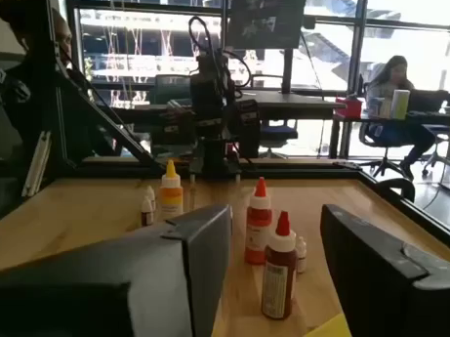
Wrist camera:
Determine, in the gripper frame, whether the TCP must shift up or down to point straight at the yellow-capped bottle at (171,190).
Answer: down
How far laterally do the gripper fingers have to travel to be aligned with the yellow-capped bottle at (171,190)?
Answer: left 13.0 centimetres
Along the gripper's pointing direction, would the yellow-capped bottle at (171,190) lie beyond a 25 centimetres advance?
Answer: yes
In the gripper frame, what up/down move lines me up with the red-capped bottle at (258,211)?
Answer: down 15.2 centimetres
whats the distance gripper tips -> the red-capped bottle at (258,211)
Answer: approx. 31.2 centimetres
